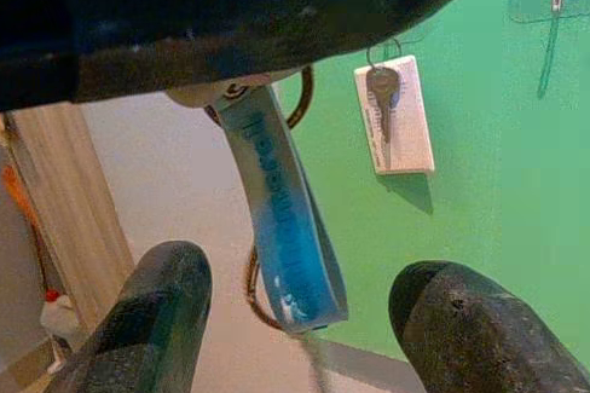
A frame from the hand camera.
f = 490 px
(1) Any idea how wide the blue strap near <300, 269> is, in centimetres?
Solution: Looks like 1.4 centimetres.
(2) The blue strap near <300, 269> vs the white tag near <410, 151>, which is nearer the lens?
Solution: It looks like the blue strap is nearer.
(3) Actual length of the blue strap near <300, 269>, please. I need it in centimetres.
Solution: Best guess, 5.1 centimetres.
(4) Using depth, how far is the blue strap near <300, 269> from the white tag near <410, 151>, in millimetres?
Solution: Estimated: 268 millimetres.
